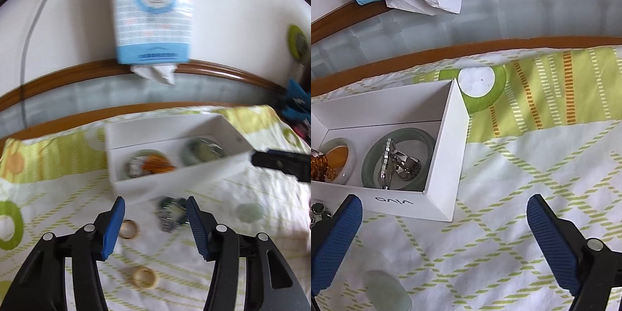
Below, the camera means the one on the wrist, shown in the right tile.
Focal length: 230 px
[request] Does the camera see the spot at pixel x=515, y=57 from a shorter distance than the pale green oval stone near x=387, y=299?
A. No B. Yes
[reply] A
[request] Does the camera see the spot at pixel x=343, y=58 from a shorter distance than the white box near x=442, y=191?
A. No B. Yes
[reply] A
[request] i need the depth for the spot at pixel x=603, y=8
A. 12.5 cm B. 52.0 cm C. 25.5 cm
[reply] C
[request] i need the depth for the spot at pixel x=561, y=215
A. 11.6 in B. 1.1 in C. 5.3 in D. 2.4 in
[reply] C
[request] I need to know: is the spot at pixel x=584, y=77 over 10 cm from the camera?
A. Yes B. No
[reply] A
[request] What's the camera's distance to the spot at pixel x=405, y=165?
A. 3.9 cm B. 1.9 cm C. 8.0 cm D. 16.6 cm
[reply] D
